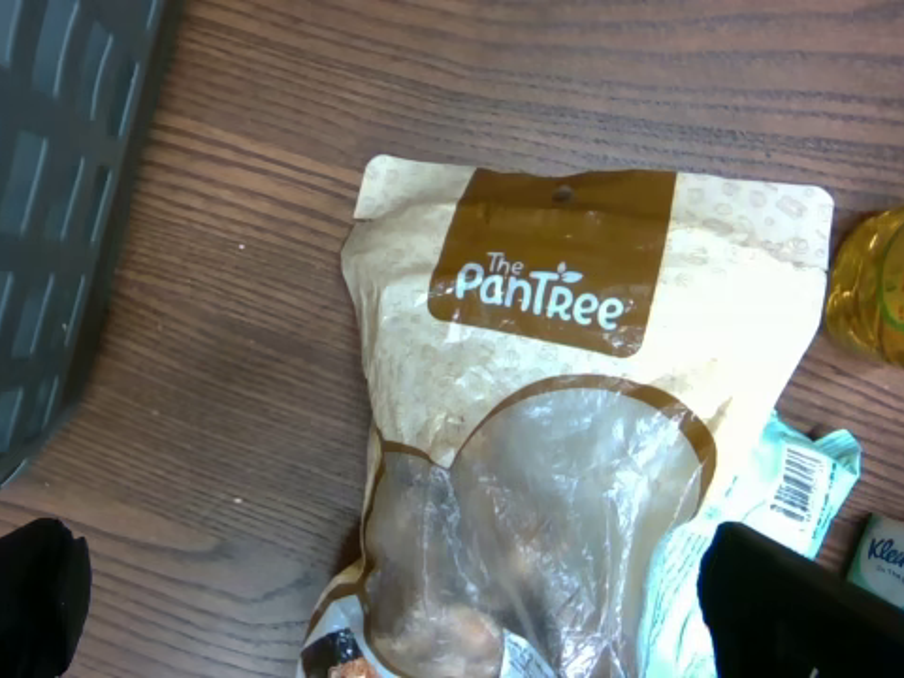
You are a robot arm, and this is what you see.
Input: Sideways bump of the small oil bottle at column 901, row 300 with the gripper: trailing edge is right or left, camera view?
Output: left
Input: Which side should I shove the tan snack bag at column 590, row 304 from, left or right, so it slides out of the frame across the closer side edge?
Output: left
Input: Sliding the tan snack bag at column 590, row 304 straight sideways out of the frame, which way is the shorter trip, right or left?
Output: right
